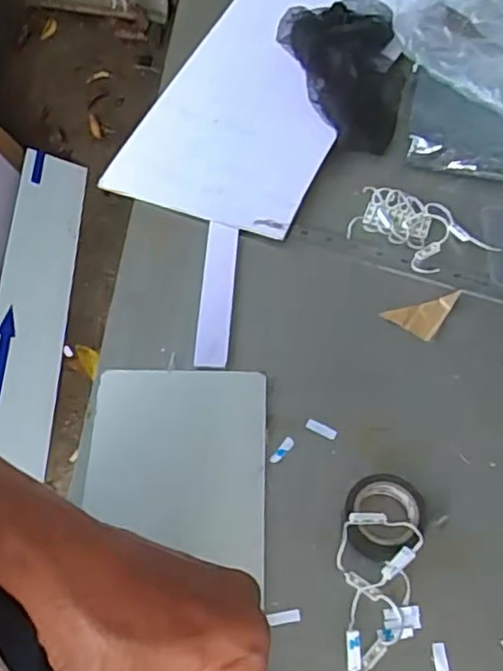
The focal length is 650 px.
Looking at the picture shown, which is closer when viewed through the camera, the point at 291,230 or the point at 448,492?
the point at 448,492

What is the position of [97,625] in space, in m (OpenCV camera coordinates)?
(-0.054, 0.102, 0.227)

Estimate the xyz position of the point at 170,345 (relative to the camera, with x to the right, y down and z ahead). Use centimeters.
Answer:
(-7.1, 0.9, 57.1)

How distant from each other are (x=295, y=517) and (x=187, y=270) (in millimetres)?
263

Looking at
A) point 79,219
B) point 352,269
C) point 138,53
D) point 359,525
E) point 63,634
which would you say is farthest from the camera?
point 138,53

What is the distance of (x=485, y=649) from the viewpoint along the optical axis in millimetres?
443

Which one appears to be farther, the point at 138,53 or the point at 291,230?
the point at 138,53

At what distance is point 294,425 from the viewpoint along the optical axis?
53.3 centimetres

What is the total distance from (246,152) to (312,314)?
7.77 inches

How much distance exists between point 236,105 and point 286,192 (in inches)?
5.42

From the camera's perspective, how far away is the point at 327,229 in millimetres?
638

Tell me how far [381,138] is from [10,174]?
47.08 inches

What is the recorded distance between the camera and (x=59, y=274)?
1.648 meters

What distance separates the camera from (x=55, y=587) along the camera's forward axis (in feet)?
0.752

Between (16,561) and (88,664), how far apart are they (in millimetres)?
44

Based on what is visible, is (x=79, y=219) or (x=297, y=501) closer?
(x=297, y=501)

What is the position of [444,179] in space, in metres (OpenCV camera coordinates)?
(0.202, -0.163, 0.681)

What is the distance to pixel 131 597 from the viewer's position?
0.236 metres

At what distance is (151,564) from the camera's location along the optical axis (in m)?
0.252

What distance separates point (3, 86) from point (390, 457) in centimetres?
166.8

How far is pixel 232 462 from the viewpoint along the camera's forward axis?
0.514m

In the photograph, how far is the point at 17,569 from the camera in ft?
0.768

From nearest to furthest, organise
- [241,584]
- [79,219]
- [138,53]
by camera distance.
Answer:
[241,584], [79,219], [138,53]
